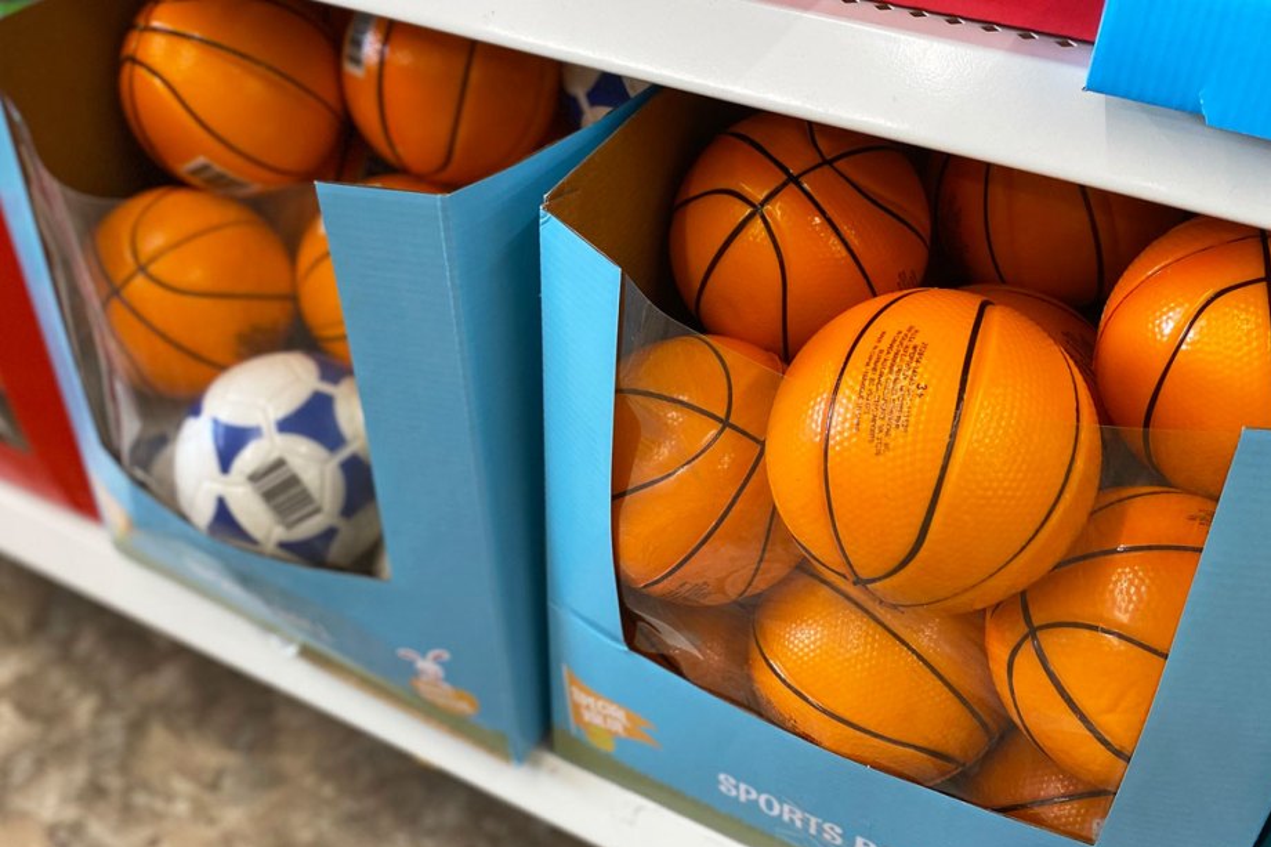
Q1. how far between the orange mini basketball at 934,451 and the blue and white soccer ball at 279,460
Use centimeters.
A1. The distance is about 30.6 centimeters.

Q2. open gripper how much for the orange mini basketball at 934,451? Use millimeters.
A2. The orange mini basketball at 934,451: about 107 millimeters.

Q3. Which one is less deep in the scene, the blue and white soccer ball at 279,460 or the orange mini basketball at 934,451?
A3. The closer one is the orange mini basketball.

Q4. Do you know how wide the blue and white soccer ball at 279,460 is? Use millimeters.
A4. That'd be about 97 millimeters.

